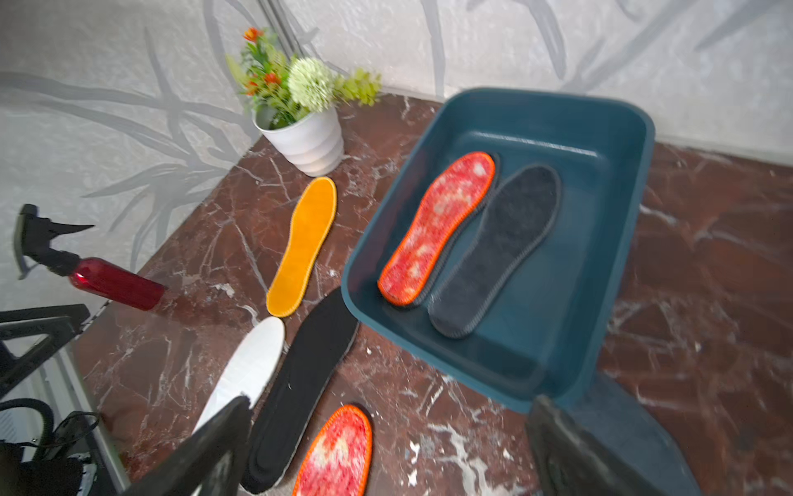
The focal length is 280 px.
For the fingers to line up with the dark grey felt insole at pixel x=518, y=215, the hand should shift 16.6 cm right.
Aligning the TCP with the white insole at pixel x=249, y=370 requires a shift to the left.
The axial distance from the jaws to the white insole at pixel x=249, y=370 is 20.1 cm.
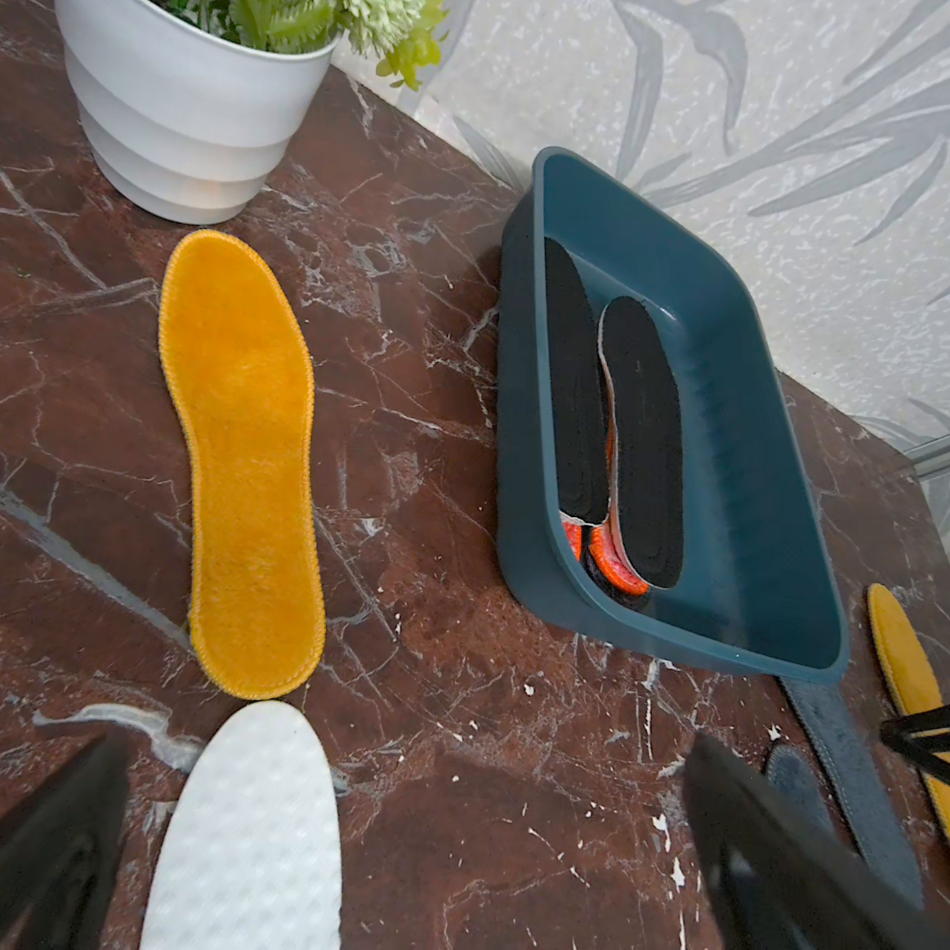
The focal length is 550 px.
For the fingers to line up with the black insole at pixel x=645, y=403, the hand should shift 17.7 cm right.
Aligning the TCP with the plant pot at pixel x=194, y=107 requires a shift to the left.
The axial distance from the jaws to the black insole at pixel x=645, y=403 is 32.3 cm.
